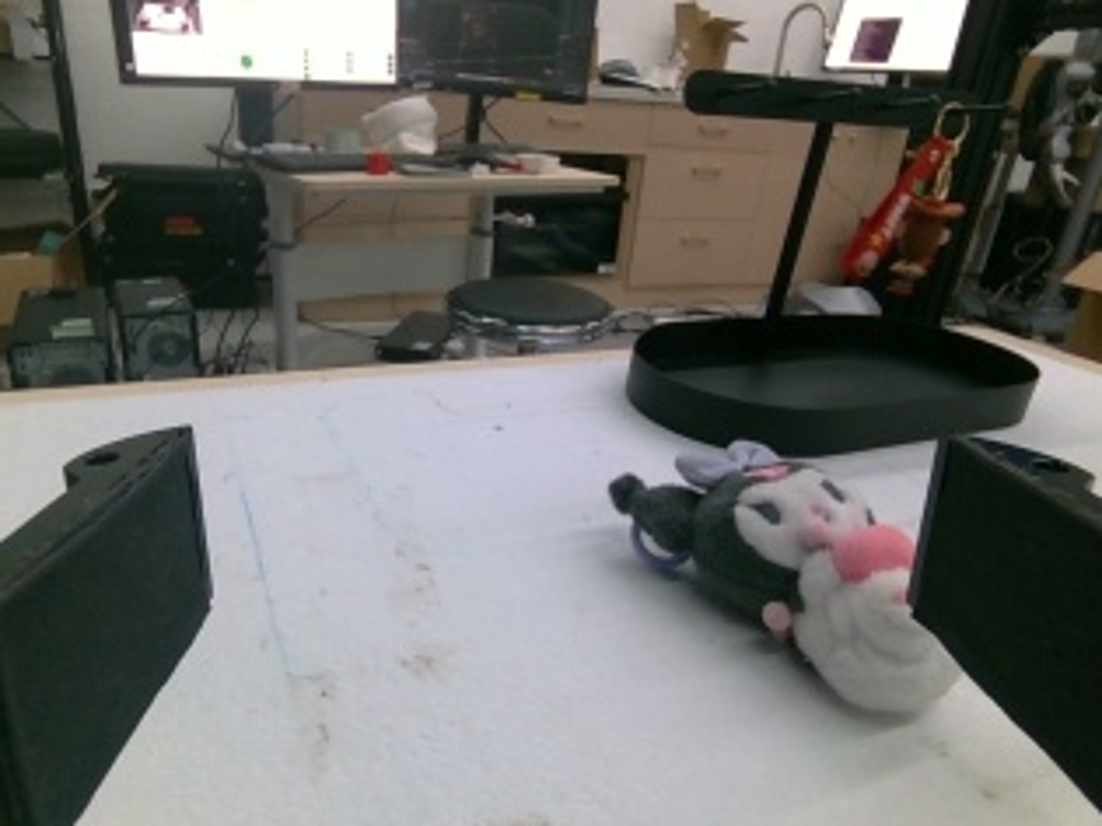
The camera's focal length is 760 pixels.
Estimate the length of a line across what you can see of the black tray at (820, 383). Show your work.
Actual span ≈ 25.5 cm
Edge pixels: (627, 385), (1033, 385)
Apparent span = 1033 - 627 = 406 px
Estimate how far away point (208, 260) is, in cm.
268.0
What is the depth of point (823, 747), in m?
0.229
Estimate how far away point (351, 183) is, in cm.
142.0
